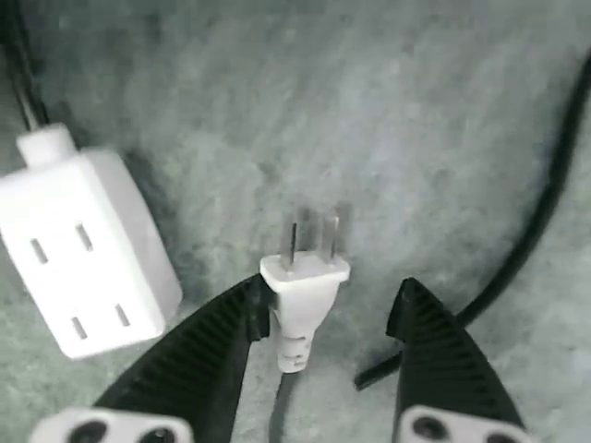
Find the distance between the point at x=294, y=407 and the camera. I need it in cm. 15.0 cm
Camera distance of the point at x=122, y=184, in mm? 105 mm
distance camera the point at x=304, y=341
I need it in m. 0.122 m
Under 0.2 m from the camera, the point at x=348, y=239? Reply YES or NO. YES
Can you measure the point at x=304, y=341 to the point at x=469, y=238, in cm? 5.8 cm
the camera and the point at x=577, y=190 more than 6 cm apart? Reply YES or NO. YES
